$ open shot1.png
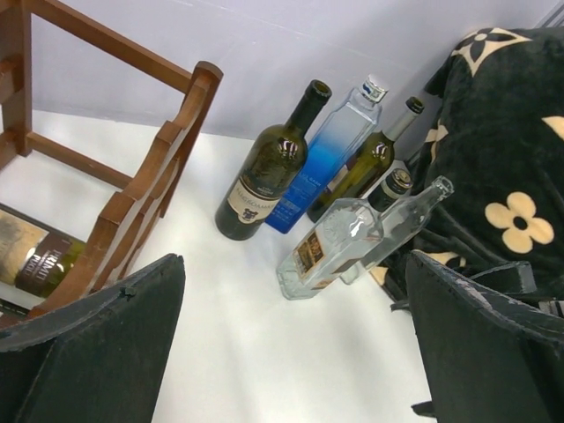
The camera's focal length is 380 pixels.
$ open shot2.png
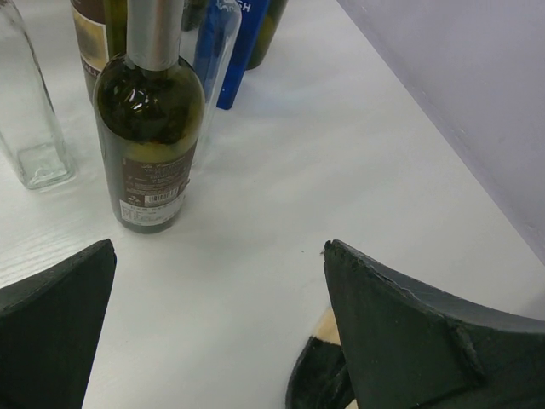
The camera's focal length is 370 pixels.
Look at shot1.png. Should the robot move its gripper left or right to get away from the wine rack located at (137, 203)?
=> right
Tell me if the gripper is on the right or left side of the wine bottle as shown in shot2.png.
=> right
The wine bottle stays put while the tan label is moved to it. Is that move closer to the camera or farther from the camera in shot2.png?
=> closer
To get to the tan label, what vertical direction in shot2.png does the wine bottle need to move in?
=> up
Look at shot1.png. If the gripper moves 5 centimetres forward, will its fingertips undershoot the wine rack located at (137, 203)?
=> yes
